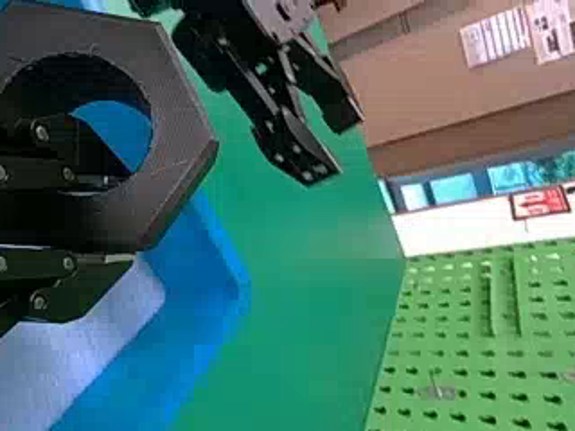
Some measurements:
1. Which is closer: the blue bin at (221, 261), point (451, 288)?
The blue bin at (221, 261).
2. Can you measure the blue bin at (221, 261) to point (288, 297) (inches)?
Around 11 inches, point to point.
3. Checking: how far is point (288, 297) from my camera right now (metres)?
I'd say 0.62 metres.
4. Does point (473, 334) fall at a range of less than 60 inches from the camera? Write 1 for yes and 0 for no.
1
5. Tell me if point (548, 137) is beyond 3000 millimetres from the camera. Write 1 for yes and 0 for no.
0
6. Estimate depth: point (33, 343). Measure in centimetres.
31 centimetres, roughly.
